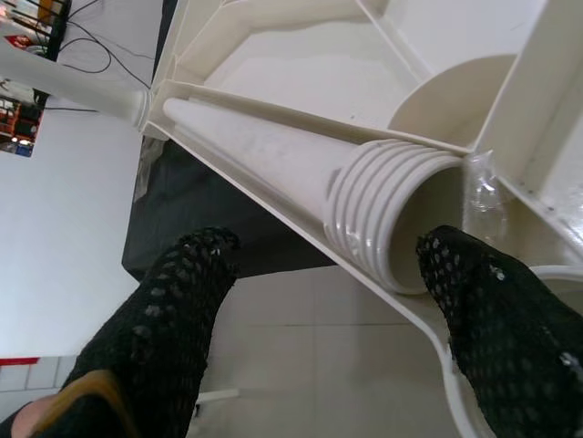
[request] Check the photo: how much farther is the spot at (383,224) than pixel (76,387)?
[reply] 1.7 inches
[request] Is it pixel (364,231) or pixel (309,199) that's farther from the camera?
[reply] pixel (309,199)
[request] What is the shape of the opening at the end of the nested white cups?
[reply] Round
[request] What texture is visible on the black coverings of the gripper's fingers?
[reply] The black coverings have a pattern of small raised dots.
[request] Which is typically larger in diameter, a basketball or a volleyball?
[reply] A basketball
[request] Depth comparison between pixel (277,133) and pixel (526,388): which is farther?
[reply] pixel (277,133)
[request] What's the distance to pixel (95,343) from the camera position?
[reply] 2.4 inches
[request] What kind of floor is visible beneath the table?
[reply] The floor is covered with pale tiles.
